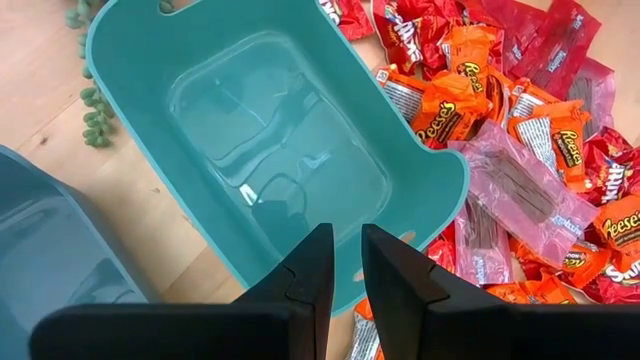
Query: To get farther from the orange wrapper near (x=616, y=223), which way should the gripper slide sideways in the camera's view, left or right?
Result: Left
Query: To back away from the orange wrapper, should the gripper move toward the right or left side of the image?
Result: Left
